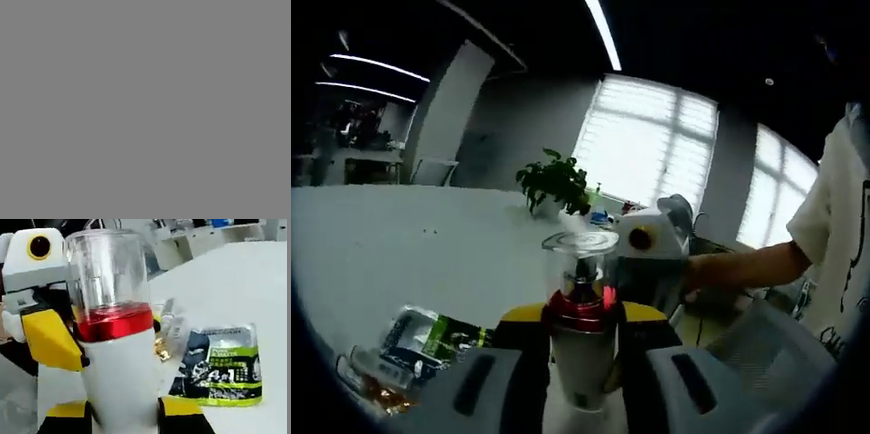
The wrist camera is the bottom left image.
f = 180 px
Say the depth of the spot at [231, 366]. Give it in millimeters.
About 212mm.
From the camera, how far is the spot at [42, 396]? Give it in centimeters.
About 29.0cm.
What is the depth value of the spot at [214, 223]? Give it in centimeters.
About 219.9cm.
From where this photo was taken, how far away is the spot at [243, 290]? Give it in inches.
About 15.3in.
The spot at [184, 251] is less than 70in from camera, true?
No.
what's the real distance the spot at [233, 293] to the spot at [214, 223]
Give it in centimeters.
About 247.8cm.
